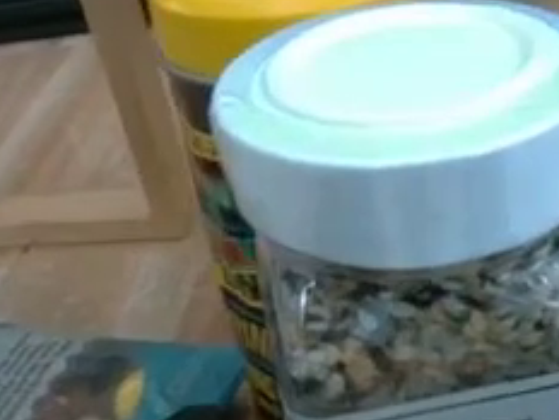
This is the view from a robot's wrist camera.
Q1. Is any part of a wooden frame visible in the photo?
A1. Yes, part of a wooden frame is visible.

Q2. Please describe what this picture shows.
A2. The picture shows a clear jar of small mixed pieces with a white lid in front of a yellow-topped container, with a teal printed item and a wooden frame nearby on a wooden surface.

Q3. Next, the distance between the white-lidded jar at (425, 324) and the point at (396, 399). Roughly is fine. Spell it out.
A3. ten millimetres

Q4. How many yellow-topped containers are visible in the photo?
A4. There is one yellow-topped container.

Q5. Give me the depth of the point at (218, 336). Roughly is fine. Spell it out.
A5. two hundred twenty-nine millimetres

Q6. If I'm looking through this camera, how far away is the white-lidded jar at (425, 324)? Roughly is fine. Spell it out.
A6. eighty-seven millimetres

